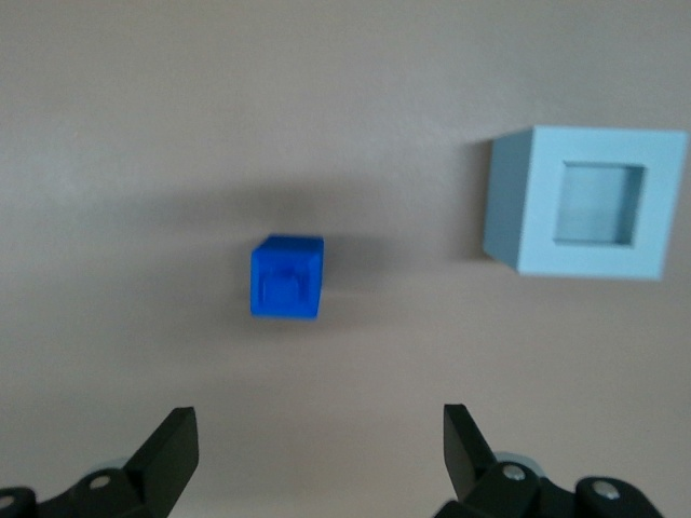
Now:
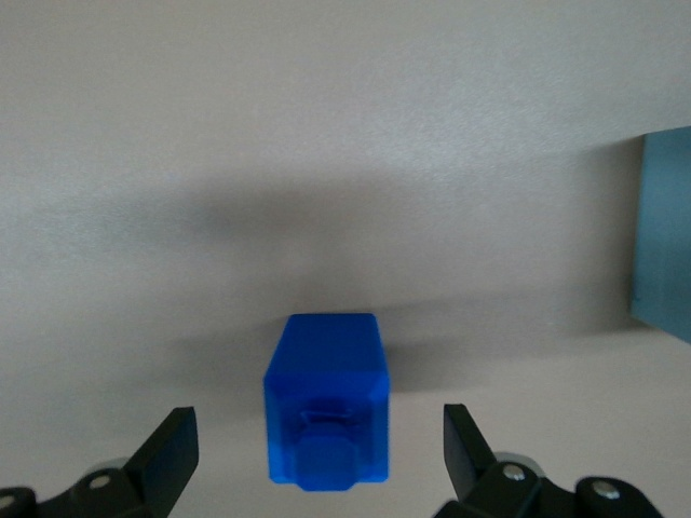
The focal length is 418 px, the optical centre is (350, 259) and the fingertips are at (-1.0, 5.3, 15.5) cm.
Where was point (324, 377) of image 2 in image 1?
[285, 254]
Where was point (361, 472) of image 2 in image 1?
[300, 307]
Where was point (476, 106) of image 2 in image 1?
[392, 112]
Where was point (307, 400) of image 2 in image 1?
[274, 265]
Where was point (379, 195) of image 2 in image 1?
[331, 163]
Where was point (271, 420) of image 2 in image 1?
[254, 274]
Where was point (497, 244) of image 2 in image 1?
[402, 198]
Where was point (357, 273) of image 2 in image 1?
[314, 211]
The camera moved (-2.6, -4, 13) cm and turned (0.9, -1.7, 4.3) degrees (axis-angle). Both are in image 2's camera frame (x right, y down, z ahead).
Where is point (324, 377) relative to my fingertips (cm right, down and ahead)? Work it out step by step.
In image 1: (285, 254)
Lens distortion: small
Without the rotation = (285, 254) rotated by (-0.9, 1.7, -4.3) degrees = (298, 265)
Parallax in y = 265 - 377 = -112 px
Pixels from centre = 265 - 259 = 6 px
Depth = (focal length * move down - pixels from centre * move ahead) / parallax = (418 * (-4) - 6 * 13) / (-112) = (-1672 - 78) / (-112) = -1750 / (-112) = 15.6 cm
Right of the camera = (x - centre x) * depth / focal length = (324 - 350) * 15.6 / 418 = -1.0 cm
Down from the camera = (y - centre y) * depth / focal length = (377 - 259) * 15.6 / 418 = 4.4 cm
Offset = (right, down, depth) - fingertips = (-1.0, 4.4, 15.6) - (-1.0, 5.3, 15.5) = (0.0, -0.9, 0.1) cm
Is that point where the fingertips would close? yes
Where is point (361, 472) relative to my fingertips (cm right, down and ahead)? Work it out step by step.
In image 1: (300, 307)
Lens distortion: small
Without the rotation = (300, 307) rotated by (-0.9, 1.7, -4.3) degrees = (316, 317)
Parallax in y = 317 - 472 = -155 px
Pixels from centre = 317 - 259 = 58 px
Depth = (focal length * move down - pixels from centre * move ahead) / parallax = (418 * (-4) - 58 * 13) / (-155) = (-1672 - 754) / (-155) = -2426 / (-155) = 15.7 cm
Right of the camera = (x - centre x) * depth / focal length = (361 - 350) * 15.7 / 418 = 0.4 cm
Down from the camera = (y - centre y) * depth / focal length = (472 - 259) * 15.7 / 418 = 8.0 cm
Offset = (right, down, depth) - fingertips = (0.4, 8.0, 15.7) - (-1.0, 5.3, 15.5) = (1.4, 2.7, 0.2) cm
Is that point where the fingertips would close? no
